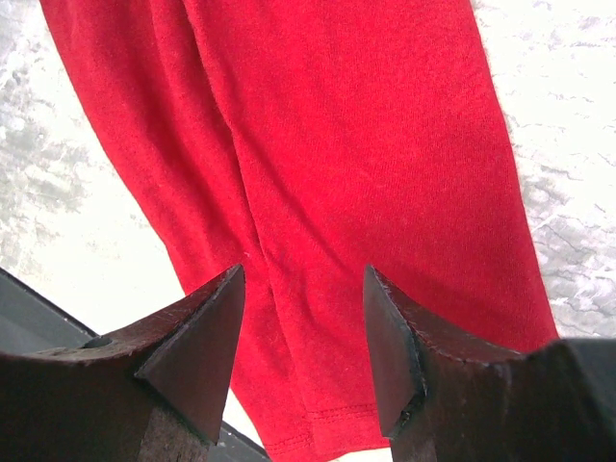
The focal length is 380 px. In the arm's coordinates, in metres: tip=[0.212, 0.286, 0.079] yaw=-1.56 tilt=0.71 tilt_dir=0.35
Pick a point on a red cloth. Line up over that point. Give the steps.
Red cloth: pixel (304, 141)
Where the gripper would land: (337, 241)
Error right in the picture: about -0.017 m
Error up in the picture: about 0.052 m
Picture right, in the arm's axes = (cos(yaw), sin(yaw)) = (cos(-1.56), sin(-1.56)) = (0.011, -1.000)
Picture up, in the arm's axes = (-sin(yaw), cos(yaw)) = (1.000, 0.011)
Move = error right * picture right + error up * picture up = -0.017 * (0.011, -1.000) + 0.052 * (1.000, 0.011) = (0.052, 0.018) m
New position = tip + move = (0.212, 0.286) + (0.052, 0.018) = (0.264, 0.304) m
Length of the move = sqrt(0.052^2 + 0.018^2) = 0.055 m
Lined up already (within 0.02 m)? 0.055 >= 0.02, so no
